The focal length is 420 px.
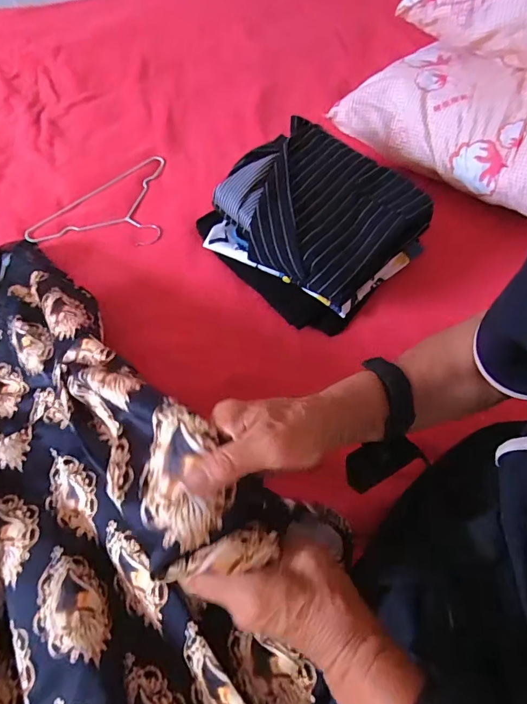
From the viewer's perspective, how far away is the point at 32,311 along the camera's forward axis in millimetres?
574

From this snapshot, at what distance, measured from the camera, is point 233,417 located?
0.307m

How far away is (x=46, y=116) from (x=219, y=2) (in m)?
0.582

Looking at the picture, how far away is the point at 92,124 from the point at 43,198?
8.96 inches

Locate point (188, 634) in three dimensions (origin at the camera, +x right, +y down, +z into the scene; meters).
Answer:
(-0.069, 0.263, 0.402)

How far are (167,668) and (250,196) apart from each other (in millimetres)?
557

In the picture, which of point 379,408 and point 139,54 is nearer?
point 379,408

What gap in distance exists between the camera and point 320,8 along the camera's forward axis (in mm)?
1021

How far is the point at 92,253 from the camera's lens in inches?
27.07

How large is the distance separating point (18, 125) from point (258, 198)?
663 millimetres

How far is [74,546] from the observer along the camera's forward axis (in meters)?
0.474

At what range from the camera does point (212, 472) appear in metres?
0.281

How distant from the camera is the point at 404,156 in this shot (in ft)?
2.336

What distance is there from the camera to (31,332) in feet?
1.802

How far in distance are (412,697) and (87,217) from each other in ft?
2.506

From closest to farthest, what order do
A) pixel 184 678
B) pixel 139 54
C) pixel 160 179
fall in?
1. pixel 184 678
2. pixel 160 179
3. pixel 139 54

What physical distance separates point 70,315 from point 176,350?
0.157 metres

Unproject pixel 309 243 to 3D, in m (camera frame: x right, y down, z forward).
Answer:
(0.062, -0.148, 0.554)

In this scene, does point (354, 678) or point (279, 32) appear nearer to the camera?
point (354, 678)

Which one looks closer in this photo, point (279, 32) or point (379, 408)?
point (379, 408)

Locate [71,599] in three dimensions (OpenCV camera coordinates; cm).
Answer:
(-18.9, 24.2, 42.5)

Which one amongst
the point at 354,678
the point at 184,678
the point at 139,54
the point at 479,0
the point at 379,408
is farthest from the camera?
the point at 139,54

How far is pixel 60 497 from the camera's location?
501mm
